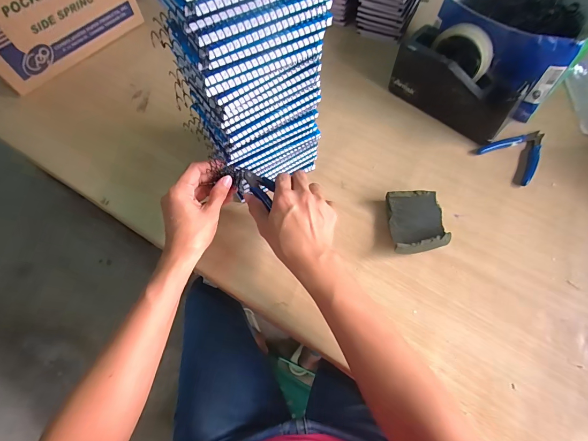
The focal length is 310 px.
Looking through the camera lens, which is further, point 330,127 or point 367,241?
point 330,127

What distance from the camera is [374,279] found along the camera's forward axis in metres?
0.426

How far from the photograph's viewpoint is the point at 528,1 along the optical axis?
52.3cm

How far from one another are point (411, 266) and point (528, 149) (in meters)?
0.314

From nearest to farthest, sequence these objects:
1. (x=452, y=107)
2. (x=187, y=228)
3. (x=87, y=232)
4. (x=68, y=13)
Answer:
(x=187, y=228)
(x=452, y=107)
(x=68, y=13)
(x=87, y=232)

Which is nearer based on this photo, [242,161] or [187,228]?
[187,228]

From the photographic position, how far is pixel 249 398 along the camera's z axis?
20.55 inches

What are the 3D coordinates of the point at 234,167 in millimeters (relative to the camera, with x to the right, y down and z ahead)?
(-79, -71, 413)

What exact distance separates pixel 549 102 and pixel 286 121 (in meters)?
0.510

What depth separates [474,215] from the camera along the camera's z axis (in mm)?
475

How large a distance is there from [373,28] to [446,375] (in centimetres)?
67.4

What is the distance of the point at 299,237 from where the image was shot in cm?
34.5

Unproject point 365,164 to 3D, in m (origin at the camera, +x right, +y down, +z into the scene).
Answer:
(0.121, -0.095, 0.526)

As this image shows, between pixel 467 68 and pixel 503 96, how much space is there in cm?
7.4

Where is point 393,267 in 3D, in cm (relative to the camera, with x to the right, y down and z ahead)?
(14.0, 6.6, 43.5)

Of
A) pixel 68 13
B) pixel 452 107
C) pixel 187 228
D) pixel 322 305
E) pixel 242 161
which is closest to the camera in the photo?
pixel 322 305

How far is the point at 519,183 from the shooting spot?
50.1 centimetres

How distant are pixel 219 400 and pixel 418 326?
13.50 inches

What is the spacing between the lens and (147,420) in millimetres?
1177

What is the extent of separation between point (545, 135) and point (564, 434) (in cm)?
45.7

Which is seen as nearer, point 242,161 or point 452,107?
point 242,161

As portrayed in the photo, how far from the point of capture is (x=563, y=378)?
37.5cm

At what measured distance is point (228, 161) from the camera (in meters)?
0.403
